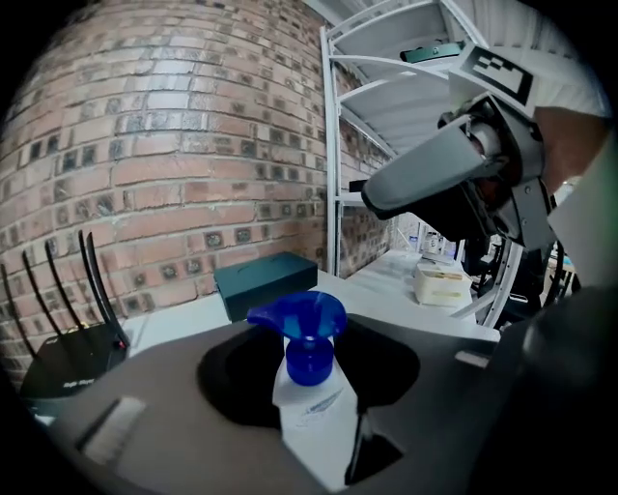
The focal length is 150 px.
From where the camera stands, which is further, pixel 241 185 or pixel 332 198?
pixel 332 198

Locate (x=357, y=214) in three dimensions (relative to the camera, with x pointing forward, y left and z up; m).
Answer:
(0.779, -0.276, 0.171)

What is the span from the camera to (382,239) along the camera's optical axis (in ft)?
3.658

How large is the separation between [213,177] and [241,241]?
18.3 cm

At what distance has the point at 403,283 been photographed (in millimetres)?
633

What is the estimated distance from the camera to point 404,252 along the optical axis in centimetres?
111.1

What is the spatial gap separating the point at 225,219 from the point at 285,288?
0.762 ft

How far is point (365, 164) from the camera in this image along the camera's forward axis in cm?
76.9

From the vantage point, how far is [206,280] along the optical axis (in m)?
0.330

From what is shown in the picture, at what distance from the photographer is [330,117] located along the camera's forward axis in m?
0.454

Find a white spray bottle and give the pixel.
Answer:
[311,392]

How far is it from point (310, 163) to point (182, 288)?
0.563 meters

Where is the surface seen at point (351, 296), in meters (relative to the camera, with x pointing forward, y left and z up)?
(0.349, -0.108, -0.131)

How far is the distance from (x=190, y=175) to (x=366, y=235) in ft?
2.963

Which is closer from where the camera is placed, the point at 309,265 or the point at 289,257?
the point at 309,265

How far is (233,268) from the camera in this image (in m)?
0.354

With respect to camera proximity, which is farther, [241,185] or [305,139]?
[305,139]

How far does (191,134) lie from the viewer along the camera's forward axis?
9.44 inches

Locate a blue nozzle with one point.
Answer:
(300,320)
